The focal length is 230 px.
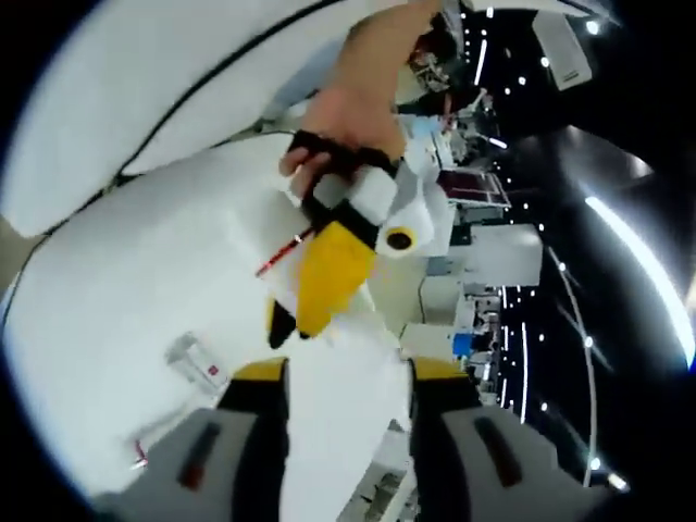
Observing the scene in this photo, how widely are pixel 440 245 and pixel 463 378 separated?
6.654 feet

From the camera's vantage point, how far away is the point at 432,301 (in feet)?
12.052

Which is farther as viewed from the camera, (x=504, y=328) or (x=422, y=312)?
(x=504, y=328)

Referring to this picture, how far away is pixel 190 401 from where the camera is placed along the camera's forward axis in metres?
0.225

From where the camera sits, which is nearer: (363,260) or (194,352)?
(363,260)

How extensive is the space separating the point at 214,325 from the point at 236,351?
0.196ft

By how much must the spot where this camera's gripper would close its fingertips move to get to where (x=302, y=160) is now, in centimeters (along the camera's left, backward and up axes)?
(5.1, -5.0, 13.8)

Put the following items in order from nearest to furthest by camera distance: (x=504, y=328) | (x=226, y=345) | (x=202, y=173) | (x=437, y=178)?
1. (x=202, y=173)
2. (x=226, y=345)
3. (x=437, y=178)
4. (x=504, y=328)

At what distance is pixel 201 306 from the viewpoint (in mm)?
273

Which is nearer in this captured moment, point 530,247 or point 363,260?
point 363,260

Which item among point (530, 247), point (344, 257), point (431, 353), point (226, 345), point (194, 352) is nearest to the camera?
point (344, 257)

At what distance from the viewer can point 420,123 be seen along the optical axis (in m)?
0.680

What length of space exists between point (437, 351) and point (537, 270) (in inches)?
124.54

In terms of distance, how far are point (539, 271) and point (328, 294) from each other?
17.212ft

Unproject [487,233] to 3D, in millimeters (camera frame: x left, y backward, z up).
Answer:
(-2858, -4069, 523)

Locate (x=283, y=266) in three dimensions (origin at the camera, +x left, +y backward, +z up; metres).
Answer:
(0.030, -0.102, -0.004)

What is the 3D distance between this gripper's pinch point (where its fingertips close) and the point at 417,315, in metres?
3.721

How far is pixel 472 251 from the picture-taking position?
13.446 ft

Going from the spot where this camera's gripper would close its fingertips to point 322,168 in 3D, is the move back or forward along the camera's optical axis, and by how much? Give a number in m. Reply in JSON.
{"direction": "forward", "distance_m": 0.044}

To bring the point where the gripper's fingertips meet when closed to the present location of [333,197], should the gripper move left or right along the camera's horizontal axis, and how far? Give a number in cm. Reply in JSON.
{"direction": "left", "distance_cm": 2.1}

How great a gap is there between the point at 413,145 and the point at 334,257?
64.9cm

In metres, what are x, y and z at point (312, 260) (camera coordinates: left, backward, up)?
(0.015, -0.092, -0.001)

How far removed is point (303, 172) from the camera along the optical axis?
0.172 m

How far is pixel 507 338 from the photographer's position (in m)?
4.442

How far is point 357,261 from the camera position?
10.1 centimetres

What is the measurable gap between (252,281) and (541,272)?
17.117ft

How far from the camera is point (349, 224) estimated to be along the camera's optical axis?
0.108m
